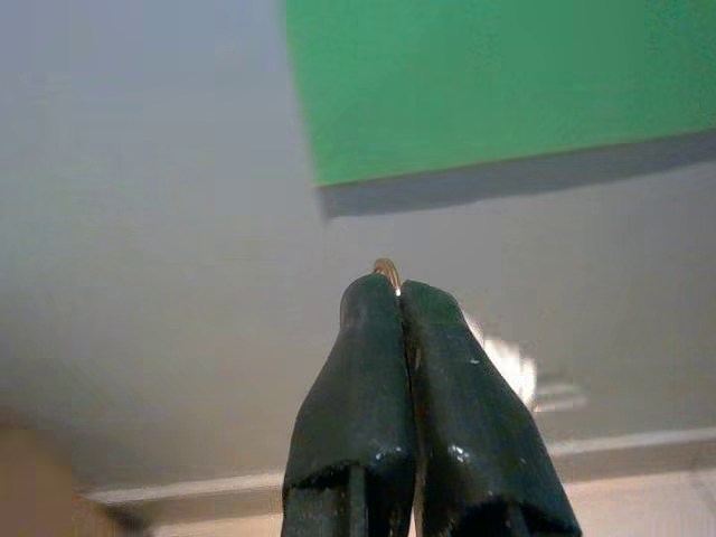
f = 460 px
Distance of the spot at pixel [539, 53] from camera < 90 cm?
Yes.
